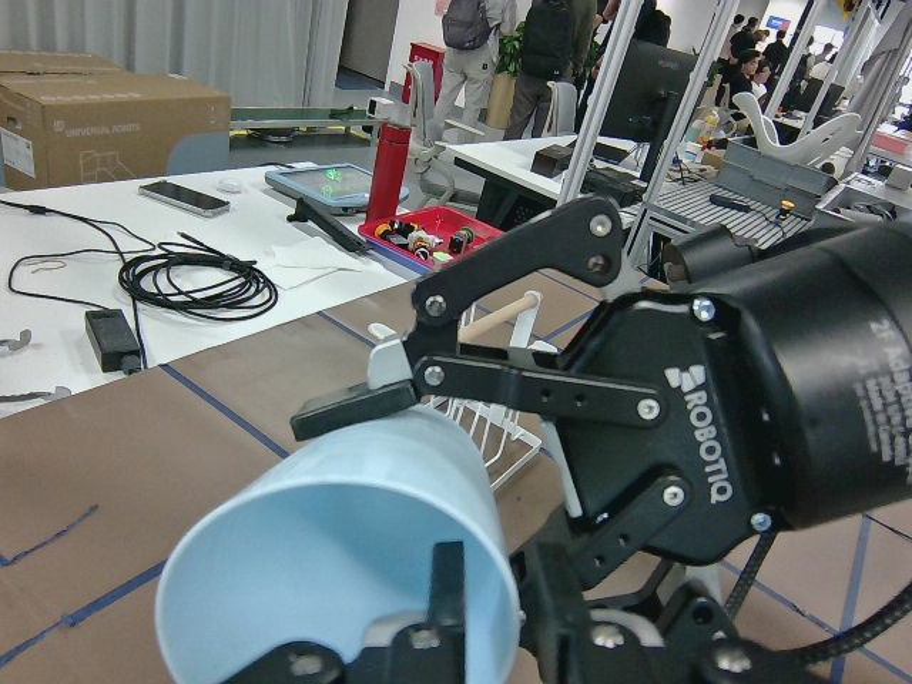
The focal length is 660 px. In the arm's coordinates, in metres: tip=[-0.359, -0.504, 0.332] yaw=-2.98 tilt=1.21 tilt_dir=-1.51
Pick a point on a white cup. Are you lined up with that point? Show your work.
White cup: at (318, 555)
Going straight down, the gripper lands at: (502, 603)
Offset right in the image ≈ -0.047 m
Offset up in the image ≈ 0.032 m
Image right, in the arm's axes = (cos(yaw), sin(yaw)) = (cos(-2.98), sin(-2.98)) = (-0.987, -0.161)
Image up, in the arm's axes = (-sin(yaw), cos(yaw)) = (0.161, -0.987)
Move = offset right × image right + offset up × image up = -0.047 × (-0.987, -0.161) + 0.032 × (0.161, -0.987) = (0.052, -0.024) m
New position = tip + move = (-0.359, -0.504) + (0.052, -0.024) = (-0.307, -0.528) m
Distance to move = √(0.052² + (-0.024)²) = 0.057 m
Lined up (within 0.02 m)? 0.057 ≥ 0.02, so no
